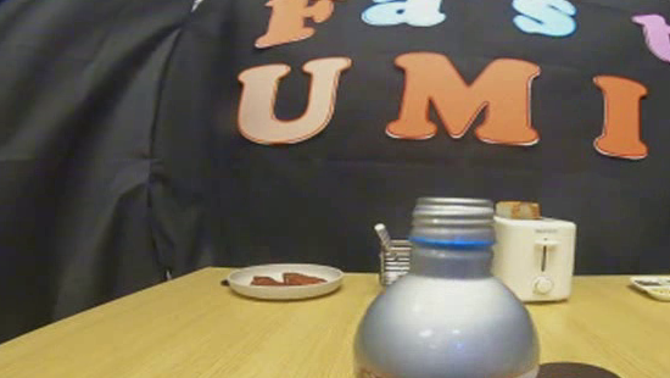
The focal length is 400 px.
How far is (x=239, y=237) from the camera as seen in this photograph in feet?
3.403

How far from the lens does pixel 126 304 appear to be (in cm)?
57.7

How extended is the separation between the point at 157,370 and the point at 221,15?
117.6cm

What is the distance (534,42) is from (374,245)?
2.441ft

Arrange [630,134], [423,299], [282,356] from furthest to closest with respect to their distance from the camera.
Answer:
[630,134]
[282,356]
[423,299]

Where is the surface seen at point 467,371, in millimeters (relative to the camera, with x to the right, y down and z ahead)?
(39, 63, 104)

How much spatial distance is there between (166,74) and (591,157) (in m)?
1.220

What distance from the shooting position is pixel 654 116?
0.796 m

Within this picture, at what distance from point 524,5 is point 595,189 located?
2.055 feet

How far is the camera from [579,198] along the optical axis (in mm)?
834

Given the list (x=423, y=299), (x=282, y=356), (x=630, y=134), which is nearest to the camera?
(x=423, y=299)

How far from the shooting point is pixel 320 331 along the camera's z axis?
1.398 feet

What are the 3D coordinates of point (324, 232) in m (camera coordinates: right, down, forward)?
(-0.027, 0.120, 0.981)

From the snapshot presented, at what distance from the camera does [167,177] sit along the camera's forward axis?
1056mm

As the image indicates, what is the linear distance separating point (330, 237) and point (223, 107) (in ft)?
1.698

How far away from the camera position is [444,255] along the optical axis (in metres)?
0.126

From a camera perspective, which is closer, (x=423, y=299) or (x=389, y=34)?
(x=423, y=299)

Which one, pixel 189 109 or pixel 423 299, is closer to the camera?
pixel 423 299

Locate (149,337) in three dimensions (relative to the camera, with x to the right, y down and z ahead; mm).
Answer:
(-237, 185, 418)

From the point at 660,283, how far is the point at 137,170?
1.291m

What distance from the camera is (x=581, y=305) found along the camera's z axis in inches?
18.99

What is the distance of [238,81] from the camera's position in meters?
1.083

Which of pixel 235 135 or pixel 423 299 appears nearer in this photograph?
pixel 423 299
